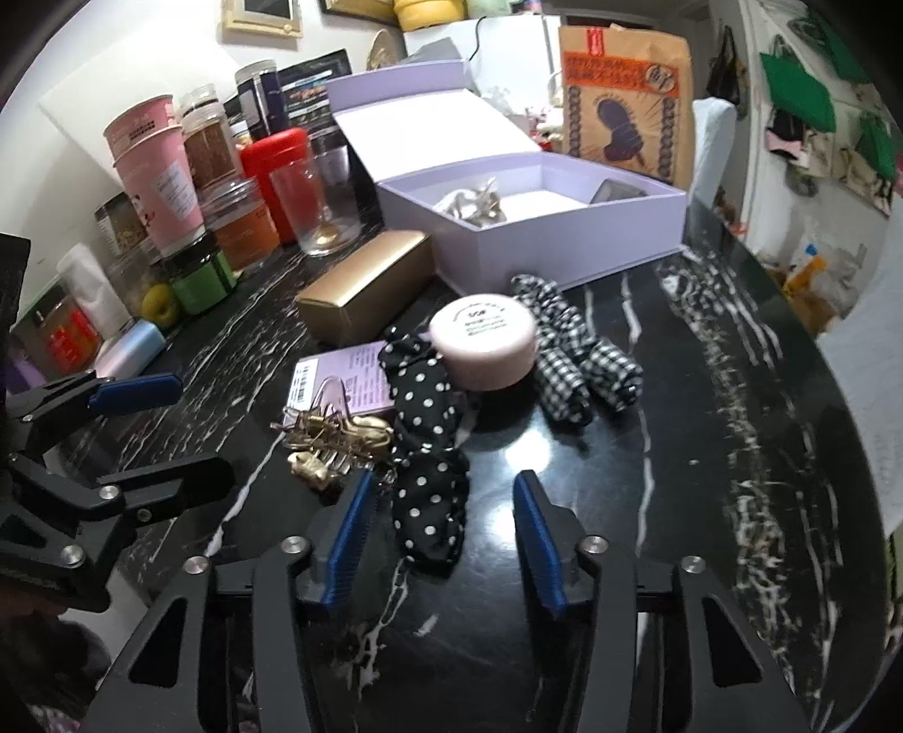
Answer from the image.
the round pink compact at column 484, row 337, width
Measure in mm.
Around 43mm
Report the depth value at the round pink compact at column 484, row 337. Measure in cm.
Around 14.3cm
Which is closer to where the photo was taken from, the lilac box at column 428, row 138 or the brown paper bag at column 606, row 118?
The brown paper bag
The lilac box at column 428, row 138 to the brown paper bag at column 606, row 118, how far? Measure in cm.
Around 21.8cm
